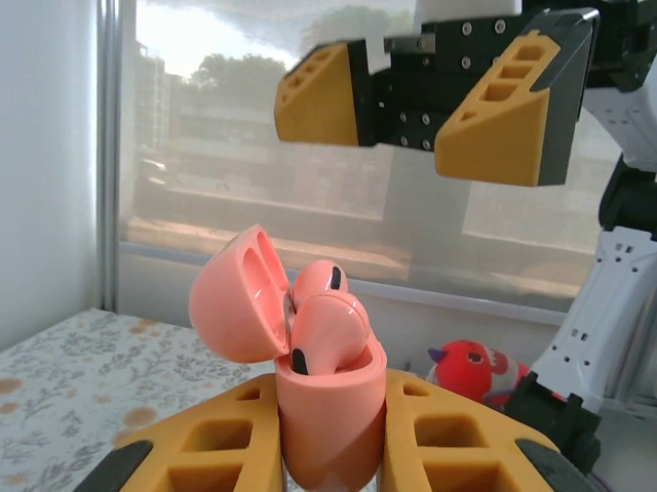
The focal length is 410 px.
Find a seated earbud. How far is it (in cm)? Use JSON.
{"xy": [332, 328], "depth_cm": 7.3}
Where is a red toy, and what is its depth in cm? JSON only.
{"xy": [477, 373], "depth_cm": 60.3}
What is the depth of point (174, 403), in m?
0.563
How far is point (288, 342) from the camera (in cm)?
7.6
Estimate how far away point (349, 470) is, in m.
0.065
